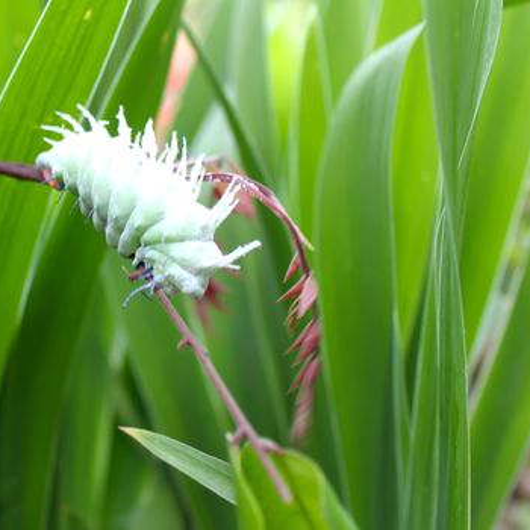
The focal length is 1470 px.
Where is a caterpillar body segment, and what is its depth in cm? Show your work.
Position in the image: (144, 200)
Opposite edges: (44, 127), (235, 267)
Size in pixels = √((235 − 44)² + (267 − 127)²) = 237 px
True size ≈ 6.3 cm
Distance = focal length × true size / size in pixels = 1470 × 6.3 / 237 = 39.1 cm
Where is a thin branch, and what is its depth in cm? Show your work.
Position in the image: (226, 397)
Opposite edges: (158, 289), (291, 500)
Size in pixels = √((291 − 158)² + (500 − 289)²) = 249 px
True size ≈ 6.4 cm
Distance = focal length × true size / size in pixels = 1470 × 6.4 / 249 = 37.8 cm
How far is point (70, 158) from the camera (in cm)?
41.0
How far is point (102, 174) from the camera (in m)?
0.398
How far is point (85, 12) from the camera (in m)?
0.478
